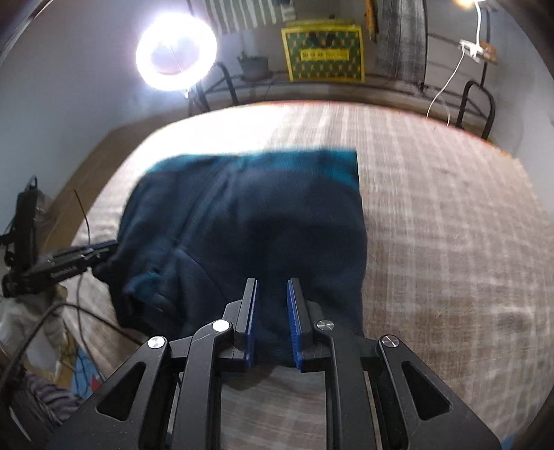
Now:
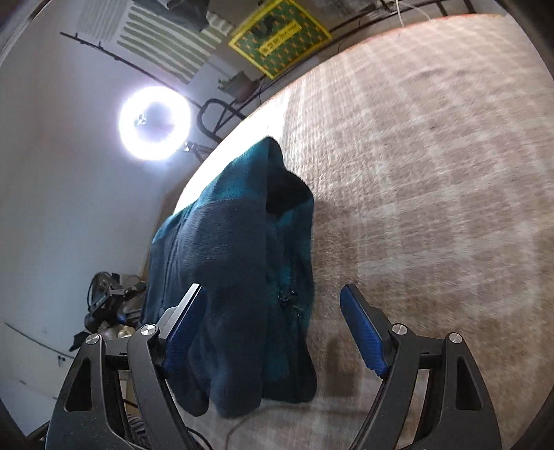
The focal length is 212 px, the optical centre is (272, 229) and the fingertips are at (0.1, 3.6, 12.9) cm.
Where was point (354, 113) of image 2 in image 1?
[394, 167]
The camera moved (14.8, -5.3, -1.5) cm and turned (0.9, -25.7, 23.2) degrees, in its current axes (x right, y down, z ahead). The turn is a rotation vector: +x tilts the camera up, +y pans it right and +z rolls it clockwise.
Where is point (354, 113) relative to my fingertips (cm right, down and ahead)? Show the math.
Match in image 1: (394, 167)
Lens distortion: too large to triangulate
Estimated depth ≈ 20.4 cm
Right of the camera ≈ 9.4 cm
Down from the camera ≈ -13.4 cm
Offset = (right, down, depth) - fingertips = (9.4, -13.4, 20.4) - (0.1, 3.6, 12.9) = (9.3, -17.0, 7.5) cm
Between the fingers? no
